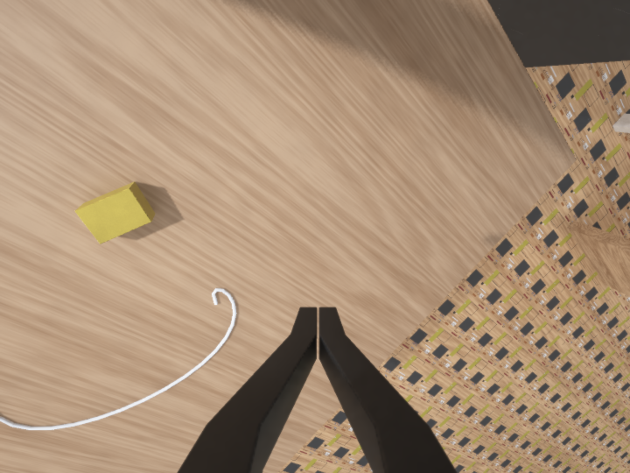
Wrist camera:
Of pixel <145, 283> and the block, the one with less distance to the fingertips is the block.
The side-to-side move that centers the gripper on pixel <69, 32> is 17.3 cm left.
Counting only the direction the gripper points, pixel <147, 233> is ahead of the jaw tips by 17.6 cm.
With the gripper as reference, pixel <147, 233> sits to the left.
The gripper's vertical error to pixel <69, 32>, expressed in its own frame, is 14.1 cm up.
To be level with pixel <69, 32>, the gripper must still advance 14.5 cm.
